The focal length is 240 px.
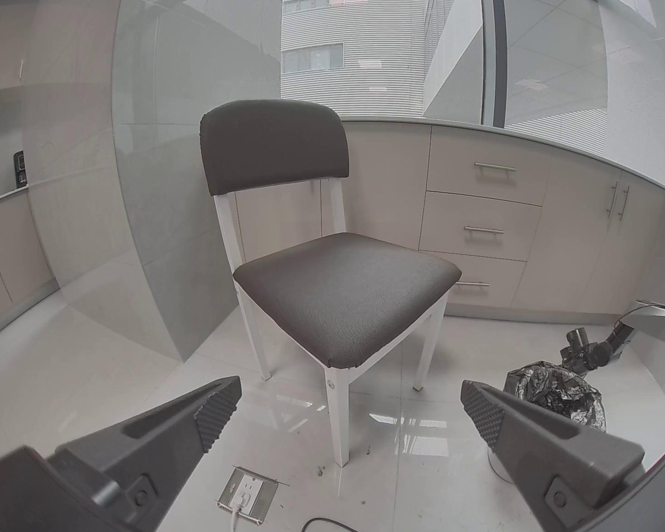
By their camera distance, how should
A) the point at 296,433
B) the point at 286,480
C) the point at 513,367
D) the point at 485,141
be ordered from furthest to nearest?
the point at 513,367
the point at 485,141
the point at 296,433
the point at 286,480

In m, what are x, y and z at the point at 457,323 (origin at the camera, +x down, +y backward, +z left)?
(0.261, -0.965, -0.562)

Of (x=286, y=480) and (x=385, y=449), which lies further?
(x=385, y=449)

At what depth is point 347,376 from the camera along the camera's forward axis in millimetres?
319

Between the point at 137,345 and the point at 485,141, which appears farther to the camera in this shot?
the point at 137,345

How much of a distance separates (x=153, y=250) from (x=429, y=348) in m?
0.863

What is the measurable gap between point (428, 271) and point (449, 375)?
0.507 meters

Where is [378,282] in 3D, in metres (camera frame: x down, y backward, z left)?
(0.029, -0.420, -0.083)

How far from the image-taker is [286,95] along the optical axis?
4.037 ft

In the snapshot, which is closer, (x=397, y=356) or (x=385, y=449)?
(x=385, y=449)

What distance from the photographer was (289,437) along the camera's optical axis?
557mm

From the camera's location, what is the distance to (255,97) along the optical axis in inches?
38.60

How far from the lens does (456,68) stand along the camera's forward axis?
0.927 metres

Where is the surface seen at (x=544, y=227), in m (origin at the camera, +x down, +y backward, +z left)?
(-0.147, -0.685, -0.792)

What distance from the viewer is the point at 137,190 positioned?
0.540 meters

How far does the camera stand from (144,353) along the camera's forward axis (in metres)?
0.804

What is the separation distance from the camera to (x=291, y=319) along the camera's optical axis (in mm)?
351

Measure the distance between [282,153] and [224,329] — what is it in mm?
788

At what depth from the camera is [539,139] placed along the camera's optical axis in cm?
56.3

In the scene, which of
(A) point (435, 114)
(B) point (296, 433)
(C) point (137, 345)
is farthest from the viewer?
(A) point (435, 114)

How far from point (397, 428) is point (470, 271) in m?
0.631

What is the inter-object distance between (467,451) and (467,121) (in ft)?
4.779

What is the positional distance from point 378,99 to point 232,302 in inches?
51.83
